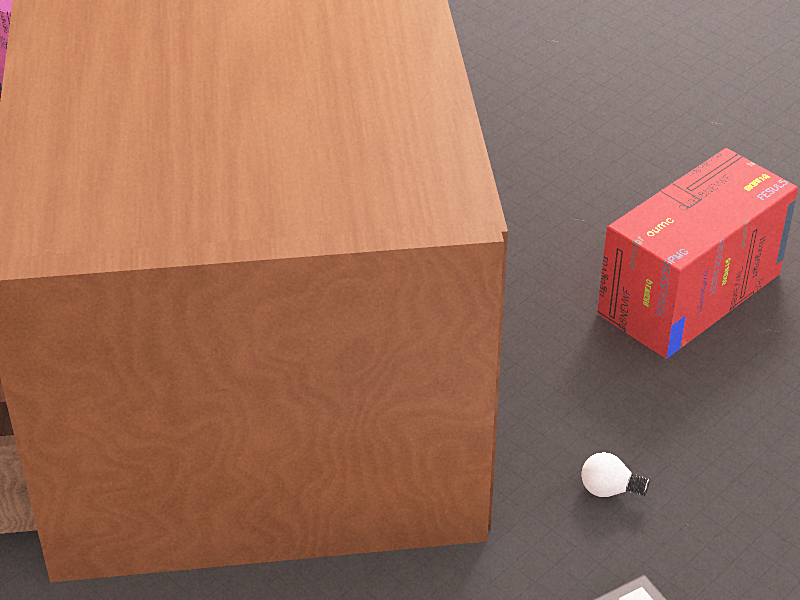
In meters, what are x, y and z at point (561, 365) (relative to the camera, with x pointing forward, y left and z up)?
(1.065, -0.109, -0.044)

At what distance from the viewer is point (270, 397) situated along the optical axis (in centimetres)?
84.8

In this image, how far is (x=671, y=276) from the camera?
102.3 centimetres

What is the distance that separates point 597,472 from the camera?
0.962 metres

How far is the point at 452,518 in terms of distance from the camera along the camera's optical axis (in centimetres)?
93.4

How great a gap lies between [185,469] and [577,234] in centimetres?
40.8

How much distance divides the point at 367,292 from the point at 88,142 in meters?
0.181

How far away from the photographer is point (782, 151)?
124.2 centimetres

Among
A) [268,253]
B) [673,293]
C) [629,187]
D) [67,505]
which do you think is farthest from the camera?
[629,187]

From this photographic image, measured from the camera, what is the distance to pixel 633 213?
1.057 meters

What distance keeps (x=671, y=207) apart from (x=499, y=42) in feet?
1.148

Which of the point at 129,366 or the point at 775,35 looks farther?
the point at 775,35

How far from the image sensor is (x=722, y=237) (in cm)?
103.9

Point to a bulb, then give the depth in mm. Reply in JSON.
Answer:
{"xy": [611, 476], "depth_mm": 960}

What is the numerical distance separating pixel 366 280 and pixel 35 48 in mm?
271

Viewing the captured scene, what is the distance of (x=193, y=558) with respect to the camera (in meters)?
0.931

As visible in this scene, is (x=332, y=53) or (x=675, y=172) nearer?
(x=332, y=53)

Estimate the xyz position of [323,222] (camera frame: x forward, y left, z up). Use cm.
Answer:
(80.5, 3.9, 4.0)
